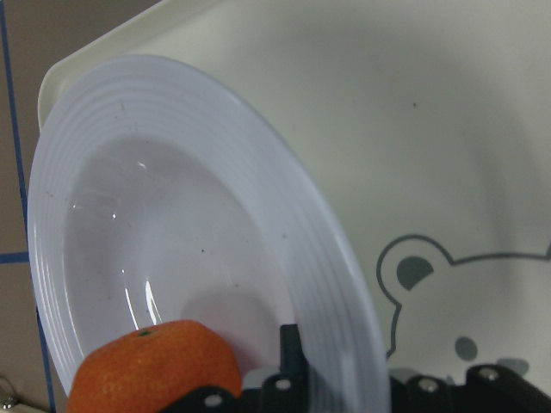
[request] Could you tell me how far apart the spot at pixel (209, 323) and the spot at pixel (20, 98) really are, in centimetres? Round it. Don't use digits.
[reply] Thirty centimetres.
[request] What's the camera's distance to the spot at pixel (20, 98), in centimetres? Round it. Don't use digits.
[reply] Thirty-six centimetres.
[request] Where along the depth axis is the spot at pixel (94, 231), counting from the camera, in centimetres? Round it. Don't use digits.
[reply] Twenty-one centimetres.
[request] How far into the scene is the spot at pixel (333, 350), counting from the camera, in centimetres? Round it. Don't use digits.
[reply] Twelve centimetres.
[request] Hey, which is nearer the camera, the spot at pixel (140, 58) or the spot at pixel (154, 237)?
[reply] The spot at pixel (140, 58).
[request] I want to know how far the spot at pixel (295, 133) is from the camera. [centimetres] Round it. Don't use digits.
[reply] Twenty-one centimetres.
